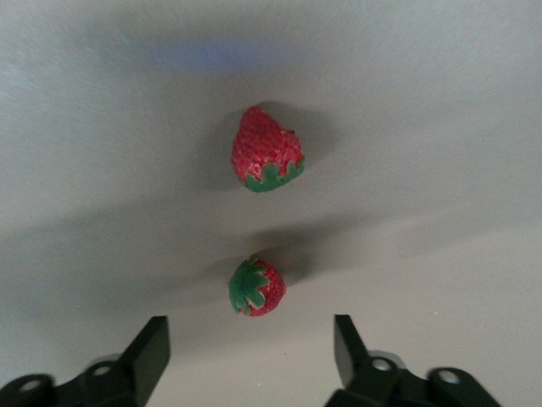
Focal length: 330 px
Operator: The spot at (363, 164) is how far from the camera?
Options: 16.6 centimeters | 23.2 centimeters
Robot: 16.6 centimeters
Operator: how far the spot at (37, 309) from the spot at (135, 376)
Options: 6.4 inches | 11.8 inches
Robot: 6.4 inches
